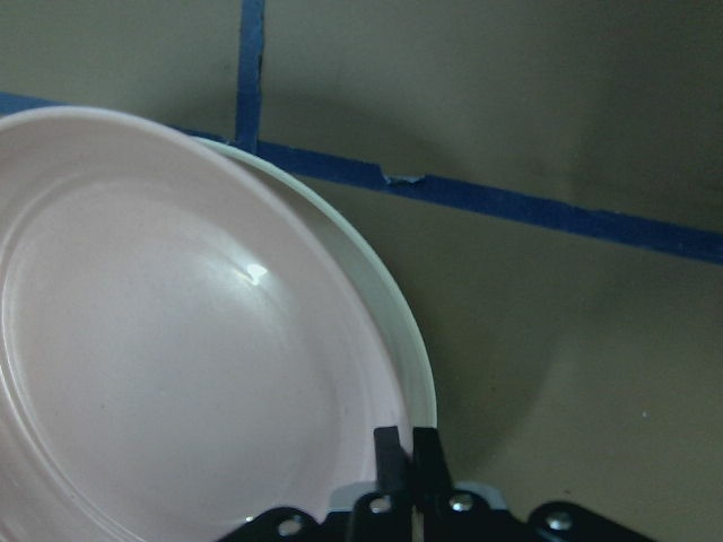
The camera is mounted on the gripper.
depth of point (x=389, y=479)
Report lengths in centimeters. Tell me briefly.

It's 12.6 cm away.

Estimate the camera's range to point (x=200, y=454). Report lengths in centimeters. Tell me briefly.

21.7 cm, roughly.

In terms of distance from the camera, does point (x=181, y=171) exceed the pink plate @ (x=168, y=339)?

No

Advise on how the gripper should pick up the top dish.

Grip it gently by the rim and keep it steady so it doesn't slip or knock the dish beneath it.

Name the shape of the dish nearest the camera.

Round and shallow

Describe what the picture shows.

A dark gripper is at the rim of a pale pink dish that overlaps a pale greenish-white one, above a brownish-grey surface marked with strips of blue tape.

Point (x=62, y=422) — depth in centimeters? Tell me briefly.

I'd estimate 23.6 cm.

